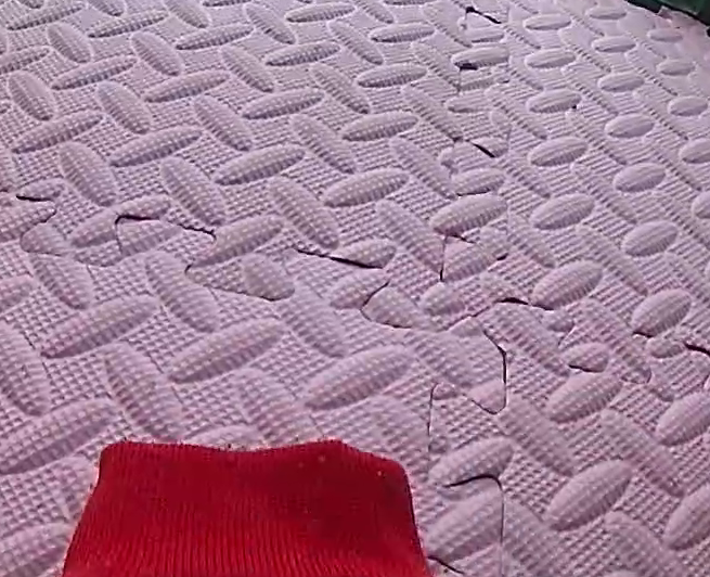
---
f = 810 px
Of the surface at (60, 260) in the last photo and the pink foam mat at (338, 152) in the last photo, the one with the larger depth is the pink foam mat at (338, 152) in the last photo.
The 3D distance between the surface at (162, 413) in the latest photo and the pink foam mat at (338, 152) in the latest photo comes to 124 mm.
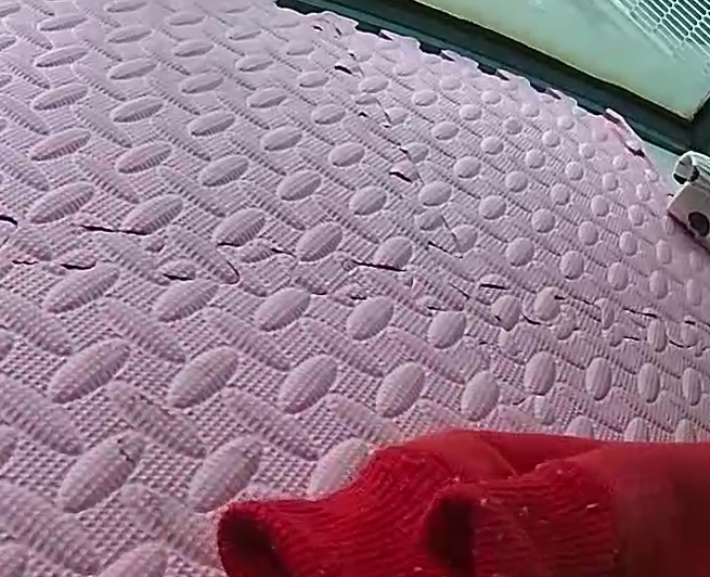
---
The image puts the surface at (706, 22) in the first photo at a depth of 466 mm.
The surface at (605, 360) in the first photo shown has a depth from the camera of 252 mm.
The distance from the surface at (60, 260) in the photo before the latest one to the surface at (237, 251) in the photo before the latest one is 56 mm.
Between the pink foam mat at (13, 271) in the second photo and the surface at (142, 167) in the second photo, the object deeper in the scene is the surface at (142, 167) in the second photo.
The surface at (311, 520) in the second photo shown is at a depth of 139 mm.
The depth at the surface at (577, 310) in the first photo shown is 265 mm.
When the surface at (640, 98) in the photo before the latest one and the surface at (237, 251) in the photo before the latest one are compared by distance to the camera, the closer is the surface at (237, 251) in the photo before the latest one.
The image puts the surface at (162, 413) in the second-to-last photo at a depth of 209 mm.
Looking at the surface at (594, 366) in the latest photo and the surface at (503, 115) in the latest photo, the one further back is the surface at (503, 115) in the latest photo.
